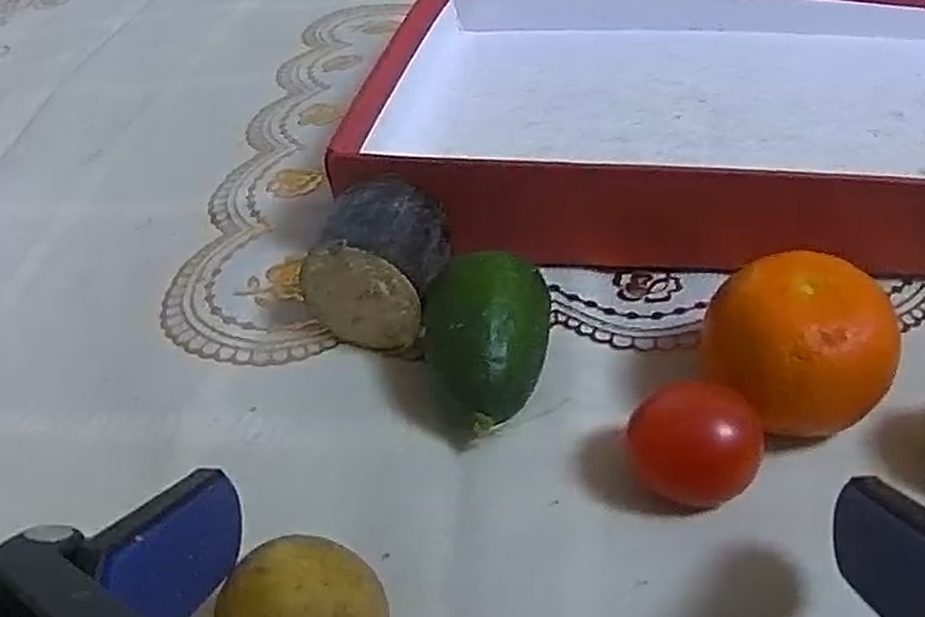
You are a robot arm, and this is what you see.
Is the horizontal gap from the red tomato at (694, 440) to the left edge bigger than half the image width?
Answer: yes
If something struck the red tomato at (694, 440) on its left as seen in the photo, would the red tomato at (694, 440) move toward the edge or the middle of the frame?
Answer: the edge
